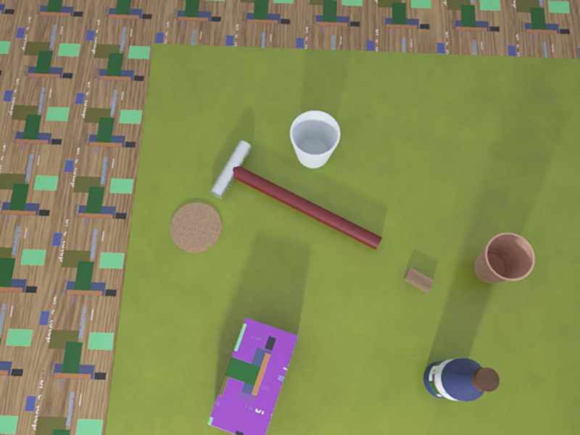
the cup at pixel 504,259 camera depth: 97.9 centimeters
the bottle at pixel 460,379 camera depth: 77.3 centimeters
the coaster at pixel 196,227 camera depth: 100.6 centimeters
